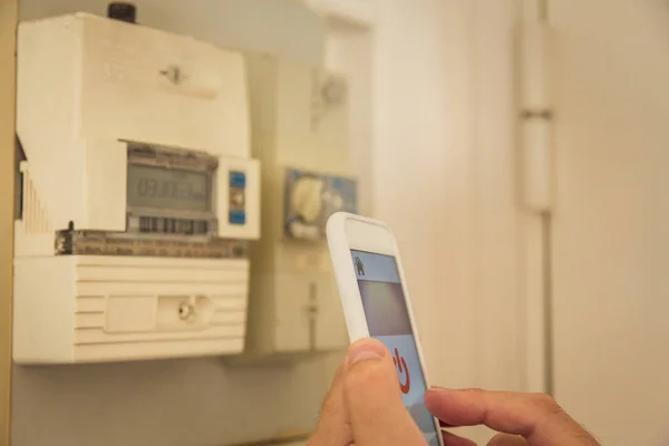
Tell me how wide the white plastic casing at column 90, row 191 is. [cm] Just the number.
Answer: 17.2
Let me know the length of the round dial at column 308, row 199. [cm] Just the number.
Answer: 4.0
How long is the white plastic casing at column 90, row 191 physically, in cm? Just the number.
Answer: 24.6
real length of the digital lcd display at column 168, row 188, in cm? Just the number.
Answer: 6.3
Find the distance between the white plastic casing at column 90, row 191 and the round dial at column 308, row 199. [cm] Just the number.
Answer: 23.0
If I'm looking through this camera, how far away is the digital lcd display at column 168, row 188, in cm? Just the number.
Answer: 93.6
